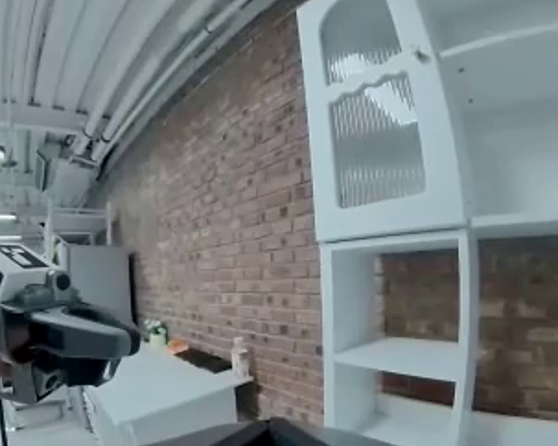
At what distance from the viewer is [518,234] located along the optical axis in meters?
0.50

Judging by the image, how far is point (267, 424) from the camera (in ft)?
0.29

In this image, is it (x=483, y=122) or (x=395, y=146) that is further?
(x=483, y=122)

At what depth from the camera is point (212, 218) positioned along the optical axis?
148.6 centimetres

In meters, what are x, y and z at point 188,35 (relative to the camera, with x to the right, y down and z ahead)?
(-0.511, -1.119, 1.517)

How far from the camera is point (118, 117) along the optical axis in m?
2.12

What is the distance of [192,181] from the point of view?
1.68 meters

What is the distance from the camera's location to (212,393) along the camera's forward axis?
3.168ft

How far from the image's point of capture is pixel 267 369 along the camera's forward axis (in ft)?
3.62

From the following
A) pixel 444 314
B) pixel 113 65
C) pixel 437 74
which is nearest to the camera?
pixel 437 74

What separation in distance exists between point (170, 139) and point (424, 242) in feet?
6.33

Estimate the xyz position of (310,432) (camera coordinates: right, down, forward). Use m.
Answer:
(0.012, 0.076, 0.084)

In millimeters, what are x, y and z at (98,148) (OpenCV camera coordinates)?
(-1789, -816, 2551)

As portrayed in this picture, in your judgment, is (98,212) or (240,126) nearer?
(240,126)

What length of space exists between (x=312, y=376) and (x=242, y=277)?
1.825 feet

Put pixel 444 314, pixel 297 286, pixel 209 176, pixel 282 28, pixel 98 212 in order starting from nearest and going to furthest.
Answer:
1. pixel 444 314
2. pixel 297 286
3. pixel 282 28
4. pixel 209 176
5. pixel 98 212

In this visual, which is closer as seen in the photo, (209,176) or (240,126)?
(240,126)

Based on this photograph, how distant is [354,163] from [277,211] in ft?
2.00

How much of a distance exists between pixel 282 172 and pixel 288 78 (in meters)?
0.43

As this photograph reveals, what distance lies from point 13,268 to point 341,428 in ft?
2.31

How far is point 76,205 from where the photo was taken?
4250 millimetres

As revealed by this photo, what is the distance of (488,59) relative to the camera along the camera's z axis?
1.478 ft

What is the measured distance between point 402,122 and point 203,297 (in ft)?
4.35
